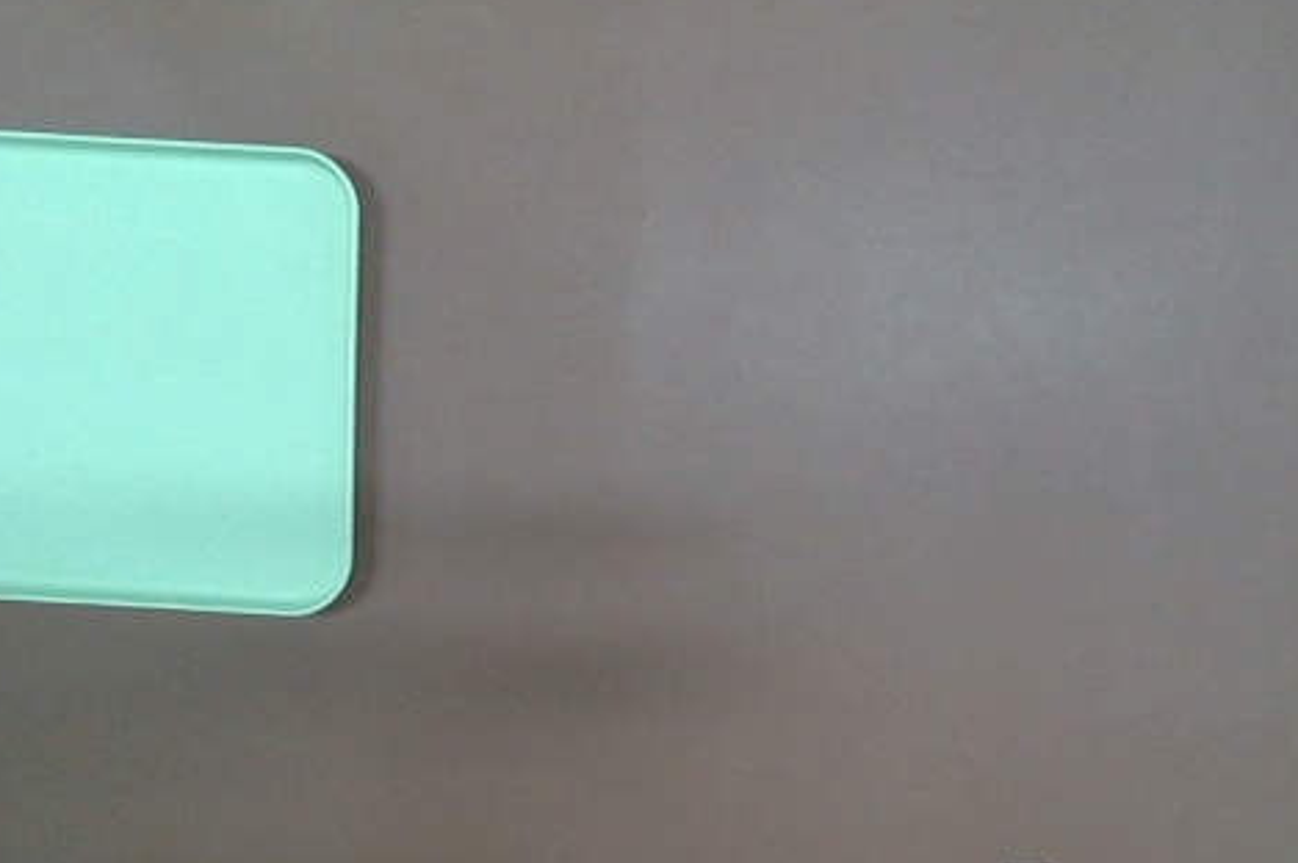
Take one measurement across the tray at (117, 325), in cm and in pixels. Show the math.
Physical size ≈ 26.5 cm
Opposite edges: (105, 601), (114, 139)
Apparent size = √((114 - 105)² + (601 - 139)²) = 462 px
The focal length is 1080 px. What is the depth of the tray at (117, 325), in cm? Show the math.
Distance = focal length × physical size / apparent size = 1080 × 26.5 / 462 = 61.9 cm
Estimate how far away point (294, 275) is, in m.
0.606
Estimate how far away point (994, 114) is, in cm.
59.8
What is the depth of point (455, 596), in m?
0.627
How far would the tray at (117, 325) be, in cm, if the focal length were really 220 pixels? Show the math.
Distance = focal length × physical size / apparent size = 220 × 26.5 / 462 = 12.6 cm
